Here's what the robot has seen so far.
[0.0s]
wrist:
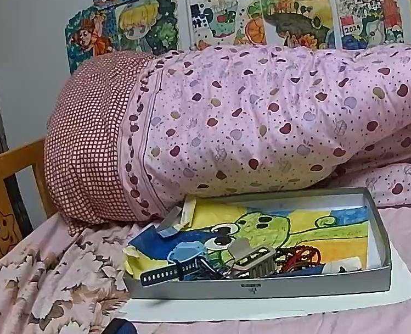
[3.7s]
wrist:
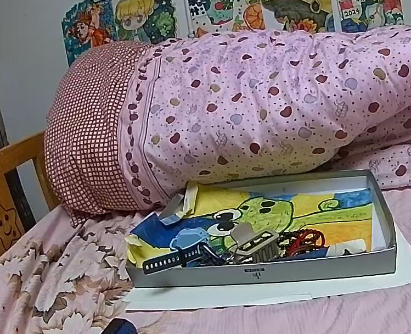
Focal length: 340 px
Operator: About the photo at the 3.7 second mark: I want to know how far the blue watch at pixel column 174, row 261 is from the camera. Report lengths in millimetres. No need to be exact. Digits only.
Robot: 406
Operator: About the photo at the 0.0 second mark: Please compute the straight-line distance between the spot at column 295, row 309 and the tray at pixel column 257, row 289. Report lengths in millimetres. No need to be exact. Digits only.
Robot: 52
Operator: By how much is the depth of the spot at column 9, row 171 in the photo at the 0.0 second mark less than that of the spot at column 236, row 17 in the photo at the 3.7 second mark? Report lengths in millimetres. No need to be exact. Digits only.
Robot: 487
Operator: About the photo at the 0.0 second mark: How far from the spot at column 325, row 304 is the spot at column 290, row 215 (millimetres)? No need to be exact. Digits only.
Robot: 238
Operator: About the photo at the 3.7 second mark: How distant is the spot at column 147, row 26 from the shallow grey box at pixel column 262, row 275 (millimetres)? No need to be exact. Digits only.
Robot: 1155
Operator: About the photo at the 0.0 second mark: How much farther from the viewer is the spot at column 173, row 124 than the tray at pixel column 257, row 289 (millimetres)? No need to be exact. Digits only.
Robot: 251
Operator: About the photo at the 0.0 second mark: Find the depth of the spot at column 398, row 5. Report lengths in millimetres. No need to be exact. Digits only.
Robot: 1074
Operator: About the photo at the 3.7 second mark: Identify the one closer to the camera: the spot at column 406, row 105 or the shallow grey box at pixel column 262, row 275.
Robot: shallow grey box at pixel column 262, row 275
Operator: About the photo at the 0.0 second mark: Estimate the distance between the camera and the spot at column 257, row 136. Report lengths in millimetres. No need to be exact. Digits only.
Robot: 541
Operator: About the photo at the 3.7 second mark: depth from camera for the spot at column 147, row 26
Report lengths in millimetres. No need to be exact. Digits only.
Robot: 1253
